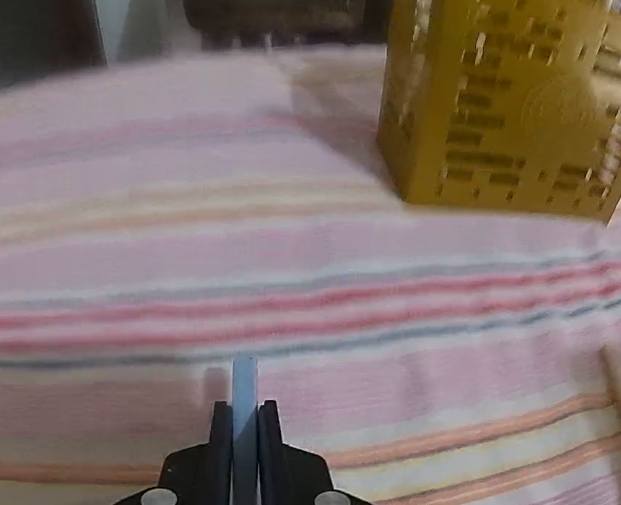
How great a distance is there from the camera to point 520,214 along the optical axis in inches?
9.34

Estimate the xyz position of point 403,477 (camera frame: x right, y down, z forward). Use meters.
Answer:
(0.033, 0.072, 0.131)

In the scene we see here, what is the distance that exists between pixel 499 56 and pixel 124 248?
0.635 feet

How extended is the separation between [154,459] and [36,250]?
4.81 inches

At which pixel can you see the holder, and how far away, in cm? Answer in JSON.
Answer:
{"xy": [526, 114], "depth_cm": 19.8}

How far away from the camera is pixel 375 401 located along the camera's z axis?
0.493 feet

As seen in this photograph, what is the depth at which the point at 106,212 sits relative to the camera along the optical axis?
0.679 ft

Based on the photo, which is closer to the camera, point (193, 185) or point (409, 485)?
point (409, 485)

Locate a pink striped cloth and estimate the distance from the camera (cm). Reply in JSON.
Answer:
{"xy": [71, 251], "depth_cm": 18.7}

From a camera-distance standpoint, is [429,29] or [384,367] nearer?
[384,367]

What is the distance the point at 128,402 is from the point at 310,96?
0.803ft

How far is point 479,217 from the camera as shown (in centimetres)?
23.1

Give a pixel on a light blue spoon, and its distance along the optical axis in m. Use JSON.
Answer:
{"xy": [245, 385], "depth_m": 0.121}

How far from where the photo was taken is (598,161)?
8.59 inches

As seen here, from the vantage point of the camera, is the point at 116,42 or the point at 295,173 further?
the point at 116,42

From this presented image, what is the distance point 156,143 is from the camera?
0.25 meters

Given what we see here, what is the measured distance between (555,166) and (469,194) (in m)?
0.06

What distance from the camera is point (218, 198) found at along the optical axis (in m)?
0.22

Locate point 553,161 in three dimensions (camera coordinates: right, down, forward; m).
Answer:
(0.135, -0.053, 0.218)

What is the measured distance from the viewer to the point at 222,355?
0.16 m
